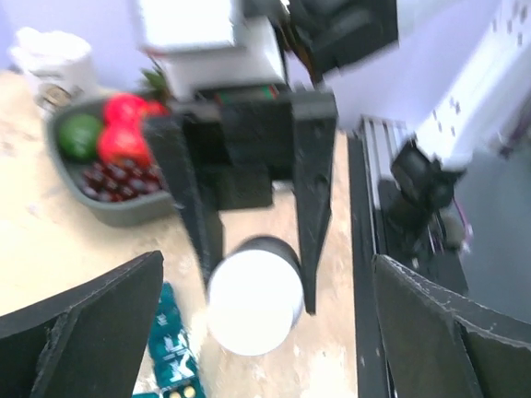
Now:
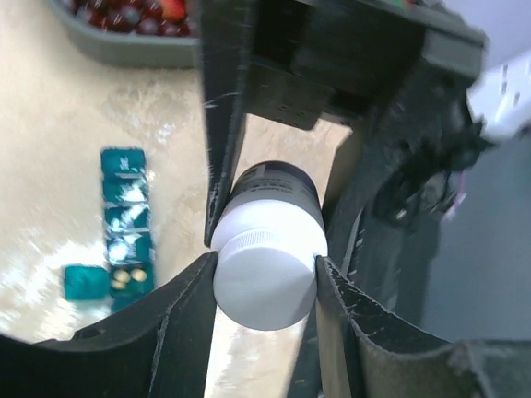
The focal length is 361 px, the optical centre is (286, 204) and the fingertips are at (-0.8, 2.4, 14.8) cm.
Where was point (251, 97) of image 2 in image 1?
[215, 196]
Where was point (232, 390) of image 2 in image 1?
out of view
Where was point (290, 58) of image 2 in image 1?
[228, 157]
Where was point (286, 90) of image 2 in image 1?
[235, 180]
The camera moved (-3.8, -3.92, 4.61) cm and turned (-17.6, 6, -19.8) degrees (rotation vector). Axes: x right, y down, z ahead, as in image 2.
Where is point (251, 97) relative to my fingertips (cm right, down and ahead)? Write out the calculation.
Same point in image 1: (215, 196)
Lens distortion: small
With the camera's turn undone = (215, 196) rotated by (17.6, -6, 19.8) degrees = (197, 47)
Shift in x = 197 - 251 = -54 px
Pixels from centre = 197 - 286 = -89 px
Depth = (focal length × move right - pixels from centre × move ahead) / shift = (361 × (-3.8) - (-89) × 4.61) / (-54) = (-1371.8 - (-410.29)) / (-54) = -961.51 / (-54) = 17.8 cm
Right of the camera = (x - centre x) × depth / focal length = (251 - 286) × 17.8 / 361 = -1.7 cm
Down from the camera = (y - centre y) × depth / focal length = (97 - 204) × 17.8 / 361 = -5.3 cm
From the fingertips = (right, down, depth) - fingertips = (-1.7, -5.3, 17.8) - (-0.8, 2.4, 14.8) = (-0.9, -7.7, 3.0) cm
Would the fingertips close on that exact spot? no
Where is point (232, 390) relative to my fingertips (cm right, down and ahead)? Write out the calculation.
Same point in image 1: out of view, so can't triangulate
Depth ≈ 33.7 cm
Right of the camera = (x - centre x) × depth / focal length = (232 - 286) × 33.7 / 361 = -5.0 cm
Down from the camera = (y - centre y) × depth / focal length = (390 - 204) × 33.7 / 361 = 17.4 cm
From the fingertips = (right, down, depth) - fingertips = (-5.0, 17.4, 33.7) - (-0.8, 2.4, 14.8) = (-4.2, 15.0, 18.9) cm
Would the fingertips close on that exact spot? no
